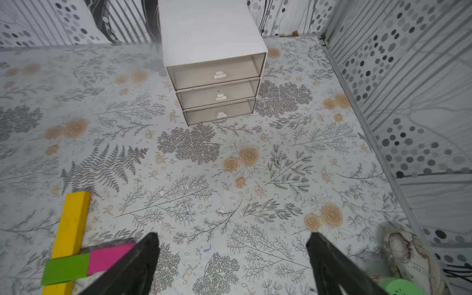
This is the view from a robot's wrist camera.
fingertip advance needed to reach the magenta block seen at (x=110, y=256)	0.092 m
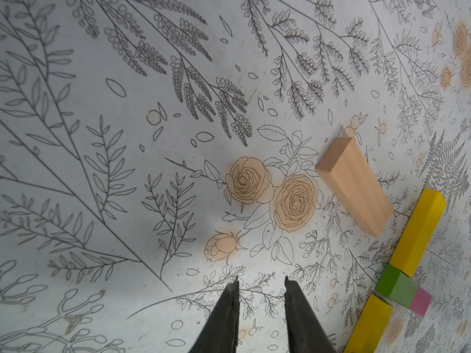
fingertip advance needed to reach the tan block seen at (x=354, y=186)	0.065 m
